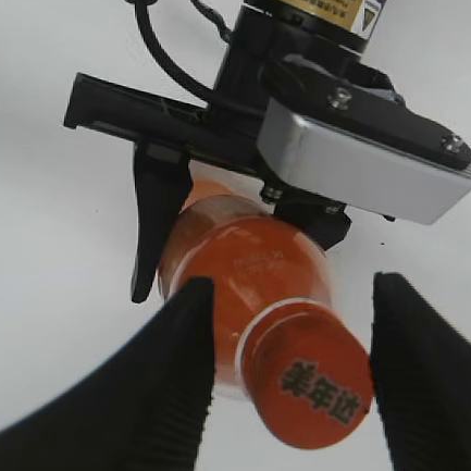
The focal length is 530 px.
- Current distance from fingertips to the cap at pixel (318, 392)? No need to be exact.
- 0.02 metres
